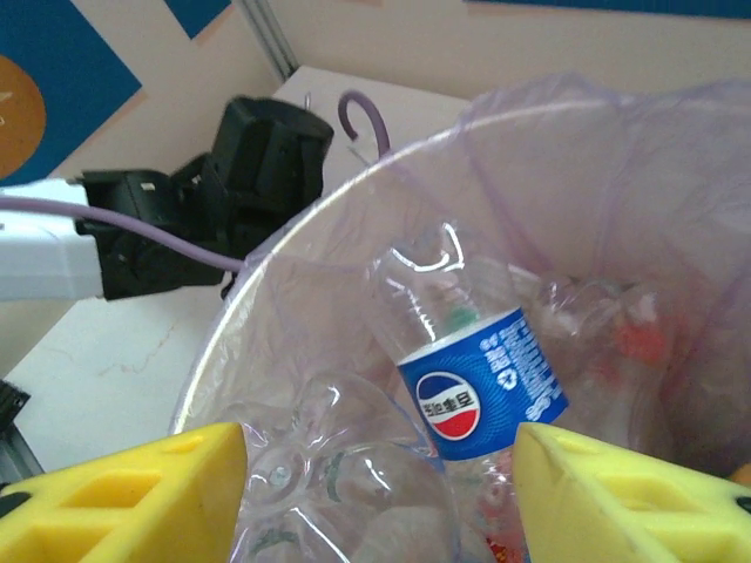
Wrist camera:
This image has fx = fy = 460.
If we only count the gripper's forward direction, how far is the bottle @ 444,313 from the fingertips (inches)? Roughly is fine. Spell it out.
Three inches.

So is the bottle @ 444,313 left of the fingers, or right of them?
Right.

Is the blue label @ 486,384 within a radius of 1.5 inches around the gripper fingertips?
Nope.

